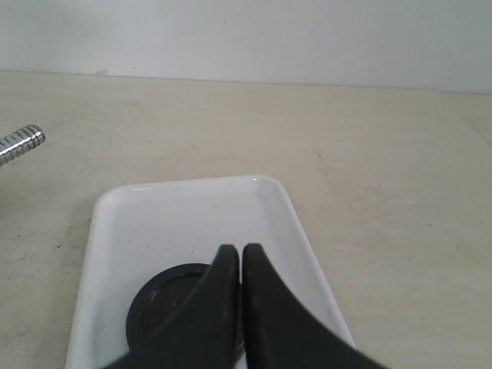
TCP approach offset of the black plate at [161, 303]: 5.3 in
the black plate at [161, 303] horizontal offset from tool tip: 2.4 in to the left
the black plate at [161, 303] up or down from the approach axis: down
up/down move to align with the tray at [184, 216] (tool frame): 4.2 in down
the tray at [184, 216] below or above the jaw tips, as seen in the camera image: above
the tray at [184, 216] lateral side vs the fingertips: left
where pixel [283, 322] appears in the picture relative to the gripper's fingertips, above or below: below
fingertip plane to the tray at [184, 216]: 9.4 in
